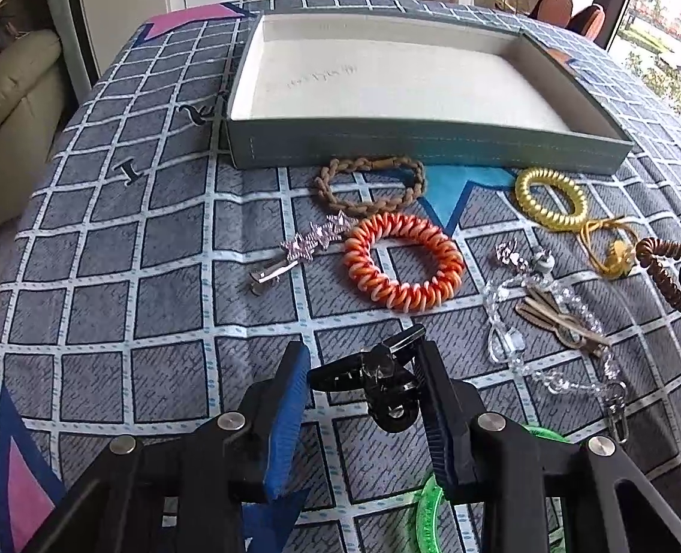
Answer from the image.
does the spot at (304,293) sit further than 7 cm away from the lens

yep

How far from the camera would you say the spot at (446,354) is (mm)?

around 150 mm

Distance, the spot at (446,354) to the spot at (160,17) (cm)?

around 54.8 cm

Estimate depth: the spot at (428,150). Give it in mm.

around 204 mm

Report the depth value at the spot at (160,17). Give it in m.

around 0.381 m

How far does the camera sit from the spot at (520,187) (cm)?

around 20.6 cm

